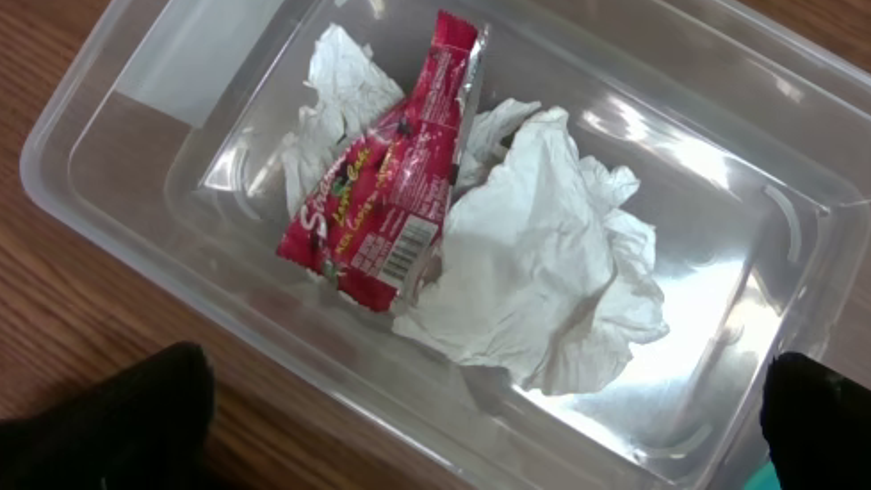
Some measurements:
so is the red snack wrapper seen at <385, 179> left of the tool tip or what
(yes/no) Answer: Yes.
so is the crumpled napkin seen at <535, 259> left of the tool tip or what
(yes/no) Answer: No.
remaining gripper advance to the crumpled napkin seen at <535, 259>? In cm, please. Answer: 15.0 cm.
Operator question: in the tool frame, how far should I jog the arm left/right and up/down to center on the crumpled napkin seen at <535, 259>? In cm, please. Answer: Right by 2.1 cm and down by 8.1 cm.
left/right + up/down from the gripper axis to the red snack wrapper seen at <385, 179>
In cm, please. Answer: Left by 4.8 cm and down by 4.9 cm.
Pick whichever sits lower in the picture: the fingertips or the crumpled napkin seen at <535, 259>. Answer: The fingertips.
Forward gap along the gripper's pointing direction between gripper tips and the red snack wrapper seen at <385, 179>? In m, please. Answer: 0.168 m.
